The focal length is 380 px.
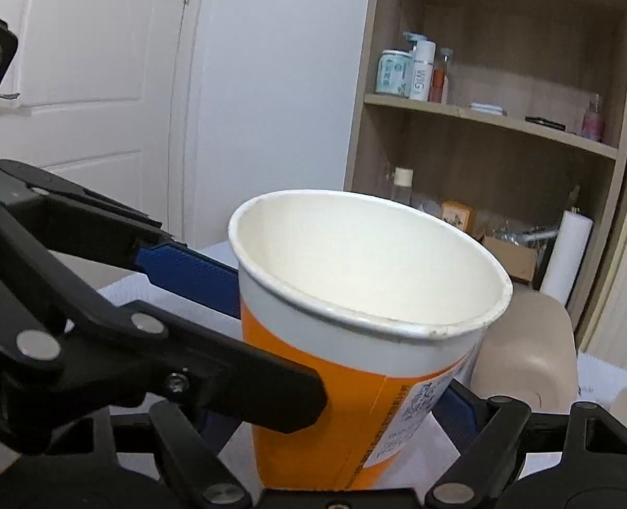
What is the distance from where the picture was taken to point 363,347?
83 millimetres

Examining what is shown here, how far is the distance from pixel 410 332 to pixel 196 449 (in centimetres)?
5.1

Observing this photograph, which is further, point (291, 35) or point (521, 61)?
point (291, 35)

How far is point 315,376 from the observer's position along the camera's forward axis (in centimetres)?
8.7

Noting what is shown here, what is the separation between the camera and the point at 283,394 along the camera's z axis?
86 mm

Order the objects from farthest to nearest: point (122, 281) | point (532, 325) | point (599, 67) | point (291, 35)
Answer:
point (291, 35), point (599, 67), point (122, 281), point (532, 325)

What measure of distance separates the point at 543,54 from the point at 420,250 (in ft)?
2.764

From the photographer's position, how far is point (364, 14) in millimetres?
956

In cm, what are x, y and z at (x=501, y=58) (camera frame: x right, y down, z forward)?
(41.8, -46.2, 73.5)

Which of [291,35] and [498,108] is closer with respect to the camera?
[498,108]

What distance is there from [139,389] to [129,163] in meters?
1.315

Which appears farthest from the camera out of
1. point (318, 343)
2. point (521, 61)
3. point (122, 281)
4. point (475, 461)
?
point (521, 61)

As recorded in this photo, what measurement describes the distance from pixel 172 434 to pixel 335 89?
1.124 m

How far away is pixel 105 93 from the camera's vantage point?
1.016 meters

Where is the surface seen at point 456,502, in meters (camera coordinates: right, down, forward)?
(0.022, 0.038, 0.049)

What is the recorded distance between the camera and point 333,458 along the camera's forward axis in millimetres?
103

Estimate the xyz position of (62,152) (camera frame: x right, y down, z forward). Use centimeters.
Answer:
(-74.2, -31.9, 95.5)

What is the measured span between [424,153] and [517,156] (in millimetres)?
228

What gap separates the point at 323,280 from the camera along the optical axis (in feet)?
0.494

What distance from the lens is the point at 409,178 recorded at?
0.810 meters

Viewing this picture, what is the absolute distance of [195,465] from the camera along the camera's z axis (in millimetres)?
62

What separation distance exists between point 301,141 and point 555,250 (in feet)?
2.653
